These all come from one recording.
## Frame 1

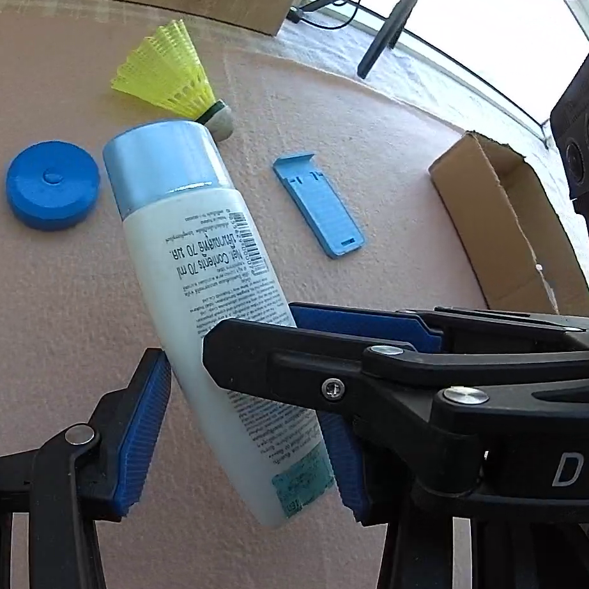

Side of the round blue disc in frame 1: left.
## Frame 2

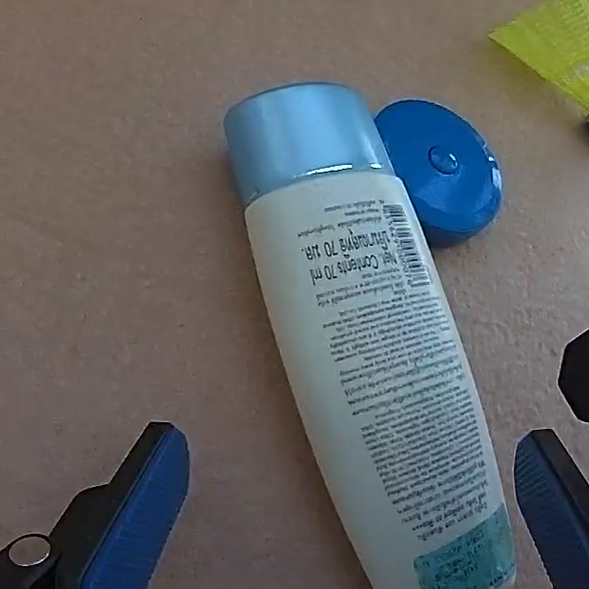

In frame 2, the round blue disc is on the right.
